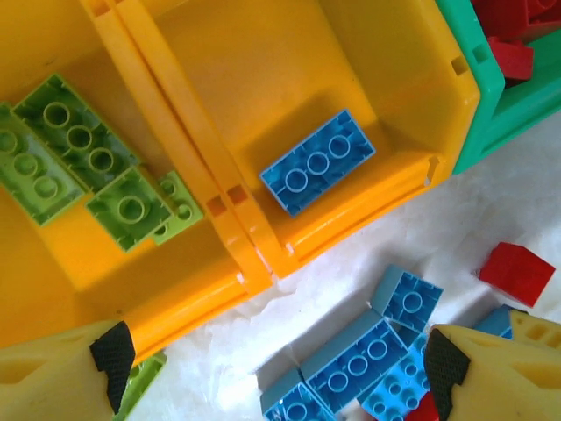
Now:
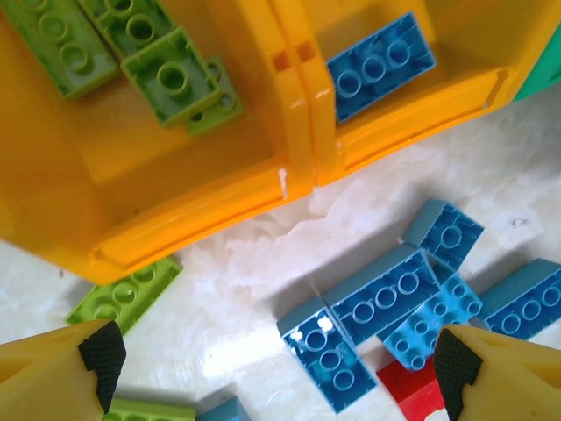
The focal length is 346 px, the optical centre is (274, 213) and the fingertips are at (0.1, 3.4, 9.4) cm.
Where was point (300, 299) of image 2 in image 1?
[281, 370]
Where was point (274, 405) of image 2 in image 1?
out of view
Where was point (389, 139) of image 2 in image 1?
[338, 228]
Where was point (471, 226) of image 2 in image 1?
[431, 289]
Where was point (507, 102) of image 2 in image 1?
[446, 177]
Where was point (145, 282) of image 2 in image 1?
[134, 377]
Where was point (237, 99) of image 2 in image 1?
[196, 207]
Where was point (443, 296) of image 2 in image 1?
[413, 357]
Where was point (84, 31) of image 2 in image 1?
[52, 164]
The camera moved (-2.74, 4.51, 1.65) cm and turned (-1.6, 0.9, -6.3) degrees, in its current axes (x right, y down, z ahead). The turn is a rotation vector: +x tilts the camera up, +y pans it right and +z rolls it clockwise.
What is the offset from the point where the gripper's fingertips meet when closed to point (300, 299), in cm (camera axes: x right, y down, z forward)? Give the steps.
Match in image 1: (281, 370)
Lens distortion: small
With the camera's turn undone = (281, 370) rotated by (1.6, -0.9, 6.3) degrees = (259, 358)
Disparity in y = 358 - 299 = 59 px
Pixels from centre = 358 - 213 = 145 px
Depth = (focal length · move down - pixels from centre · move ahead) / disparity = (346 · 4.51 - 145 · 1.65) / 59 = (1560.46 - 239.25) / 59 = 1321.21 / 59 = 22.4 cm
Right of the camera = (x - centre x) · depth / focal length = (300 - 274) · 22.4 / 346 = 1.7 cm
Down from the camera = (y - centre y) · depth / focal length = (299 - 213) · 22.4 / 346 = 5.6 cm
From the fingertips = (right, down, depth) - fingertips = (1.7, 5.6, 22.4) - (0.1, 3.4, 9.4) = (1.6, 2.2, 13.0) cm
Between the fingers? no
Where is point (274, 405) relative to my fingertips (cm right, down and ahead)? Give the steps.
Match in image 1: out of view, so can't triangulate
Depth ≈ 22.6 cm
Right of the camera ≈ 0.0 cm
Down from the camera ≈ 12.7 cm
From the fingertips = (right, down, depth) - fingertips = (0.0, 12.7, 22.6) - (0.1, 3.4, 9.4) = (-0.1, 9.3, 13.2) cm
Between the fingers? no
